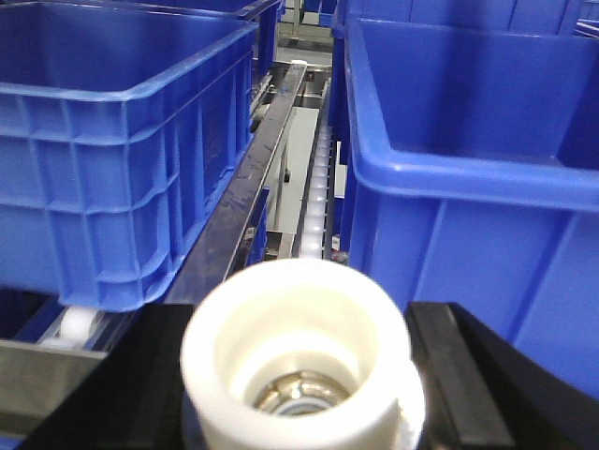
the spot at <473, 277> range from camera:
0.264 m.
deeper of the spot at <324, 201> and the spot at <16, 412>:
The spot at <324, 201>.
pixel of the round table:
No round table visible.
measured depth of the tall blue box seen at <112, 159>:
0.295 m.
